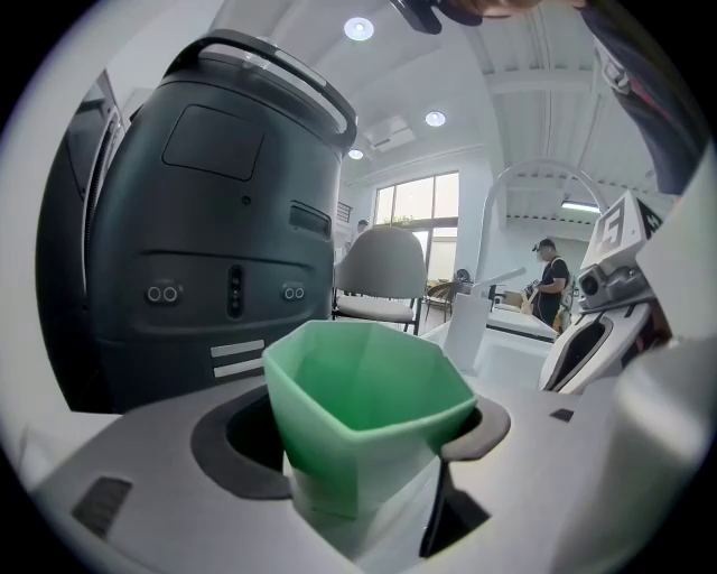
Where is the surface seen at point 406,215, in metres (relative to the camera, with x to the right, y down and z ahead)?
(1.630, -2.481, 5.384)

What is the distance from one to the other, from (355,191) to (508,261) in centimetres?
601.1

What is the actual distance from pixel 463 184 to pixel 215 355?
5655 millimetres

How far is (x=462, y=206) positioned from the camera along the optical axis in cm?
393.4

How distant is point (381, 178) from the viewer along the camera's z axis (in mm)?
5630

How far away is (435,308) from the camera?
300.0cm

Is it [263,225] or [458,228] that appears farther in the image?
[458,228]

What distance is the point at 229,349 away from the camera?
24.3 centimetres

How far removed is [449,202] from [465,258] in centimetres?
180.0

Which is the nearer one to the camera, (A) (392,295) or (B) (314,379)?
(B) (314,379)

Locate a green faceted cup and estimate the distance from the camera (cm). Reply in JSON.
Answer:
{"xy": [370, 414], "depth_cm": 10.1}

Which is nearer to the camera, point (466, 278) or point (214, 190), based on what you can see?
point (214, 190)

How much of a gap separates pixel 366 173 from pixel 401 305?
638.8 cm

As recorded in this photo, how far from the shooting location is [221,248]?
8.70 inches

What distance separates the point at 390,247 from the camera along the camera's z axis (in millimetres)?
623

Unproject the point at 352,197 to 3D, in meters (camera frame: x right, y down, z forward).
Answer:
(-0.242, -3.779, 6.542)

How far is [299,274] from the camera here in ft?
1.141

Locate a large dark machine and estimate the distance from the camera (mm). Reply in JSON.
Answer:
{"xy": [212, 224], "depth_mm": 204}

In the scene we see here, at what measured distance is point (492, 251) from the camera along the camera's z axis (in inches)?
138.38
